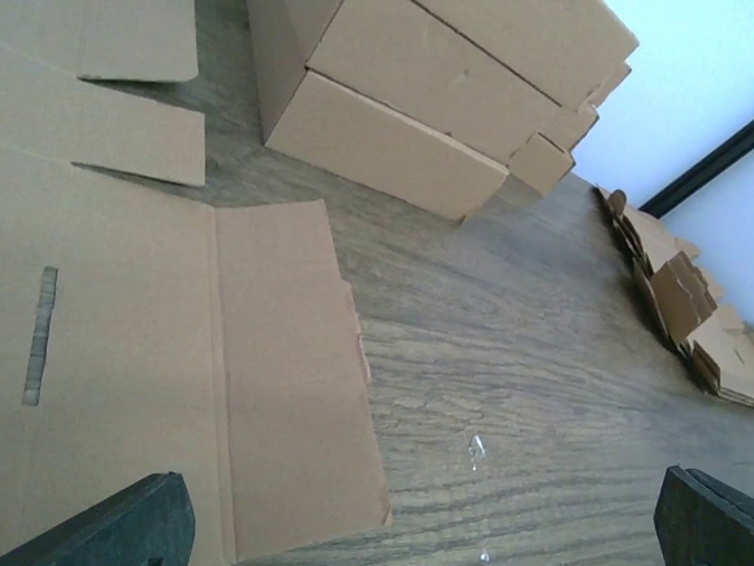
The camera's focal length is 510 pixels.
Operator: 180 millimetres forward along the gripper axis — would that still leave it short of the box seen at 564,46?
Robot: yes
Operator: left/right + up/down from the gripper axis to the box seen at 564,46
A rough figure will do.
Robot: Centering the claw on the box seen at 564,46 means moving it 91 millimetres right and 92 millimetres up.
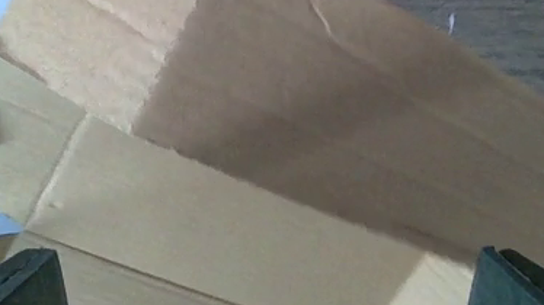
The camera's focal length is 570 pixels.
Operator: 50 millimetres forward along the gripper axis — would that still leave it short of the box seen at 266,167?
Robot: no
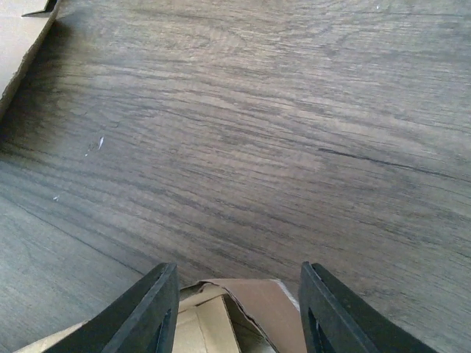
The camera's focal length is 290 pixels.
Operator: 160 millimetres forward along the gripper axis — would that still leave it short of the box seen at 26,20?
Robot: yes
